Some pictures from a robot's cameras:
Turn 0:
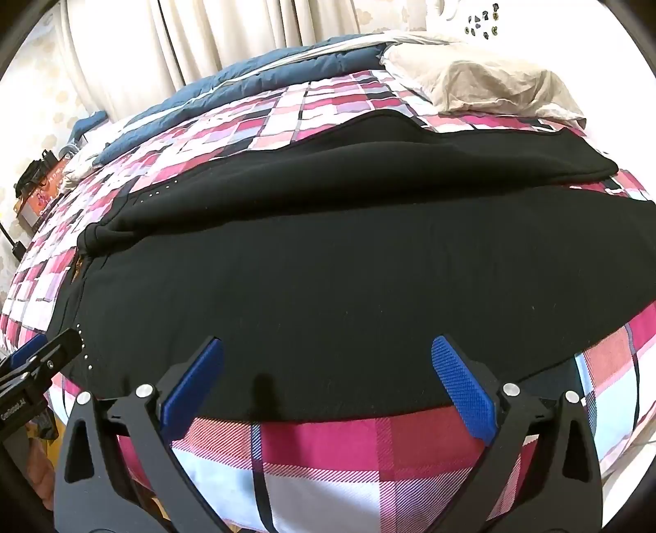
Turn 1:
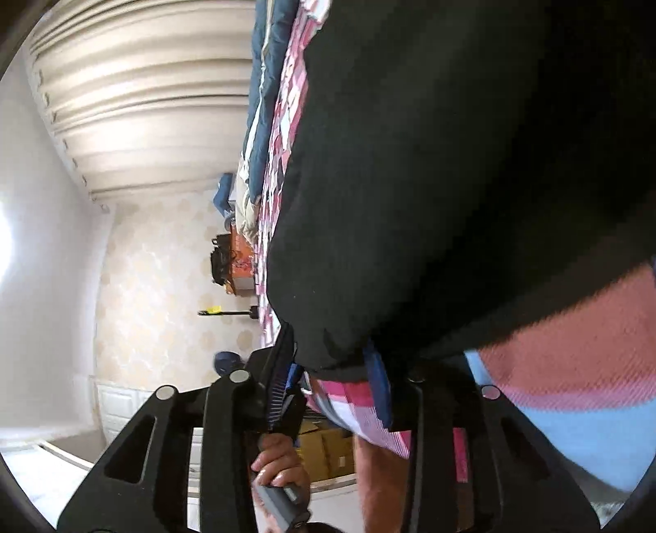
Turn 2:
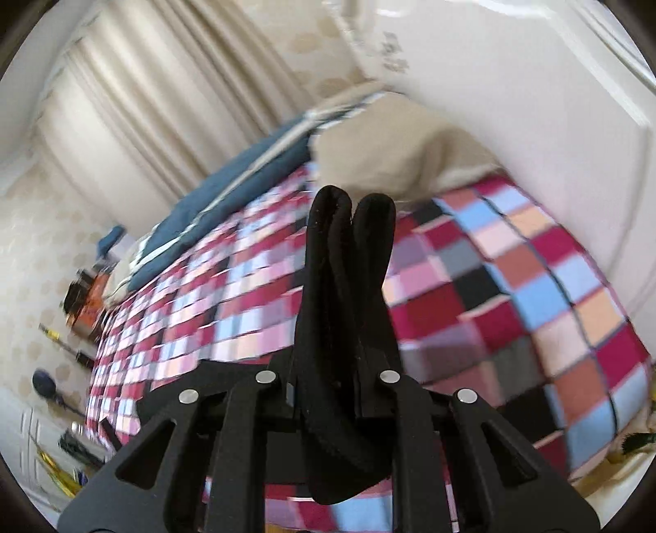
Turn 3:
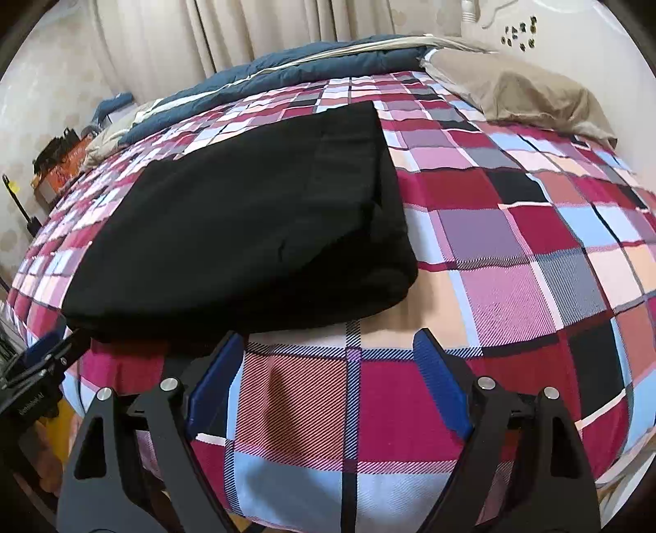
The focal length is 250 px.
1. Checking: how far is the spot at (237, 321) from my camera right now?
5.2 inches
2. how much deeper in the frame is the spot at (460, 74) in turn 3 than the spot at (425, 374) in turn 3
11.4 inches
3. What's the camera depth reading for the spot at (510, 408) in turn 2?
6.9 inches
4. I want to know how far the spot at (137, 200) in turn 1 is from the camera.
80.8 inches
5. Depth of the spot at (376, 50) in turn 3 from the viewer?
23.7 inches
